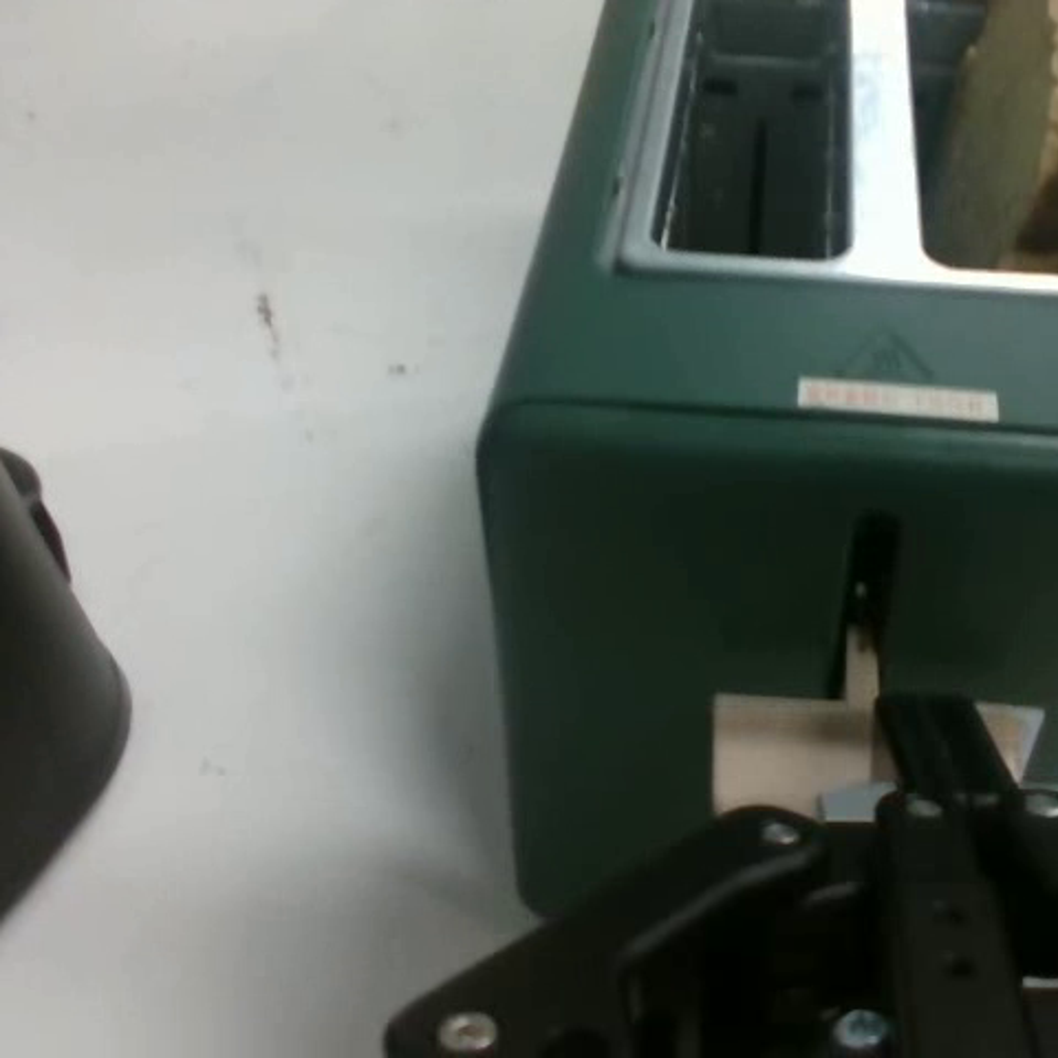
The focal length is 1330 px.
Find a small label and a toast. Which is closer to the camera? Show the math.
Small label: pixel (893, 397), depth: about 19.7 cm
Toast: pixel (1056, 124), depth: about 22.3 cm
Comparison: 19.7 < 22.3
Closer to the camera: small label
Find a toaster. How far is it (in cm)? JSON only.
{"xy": [660, 618], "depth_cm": 21.3}
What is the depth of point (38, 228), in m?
0.48
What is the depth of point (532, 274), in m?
0.22
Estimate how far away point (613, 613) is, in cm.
21.3
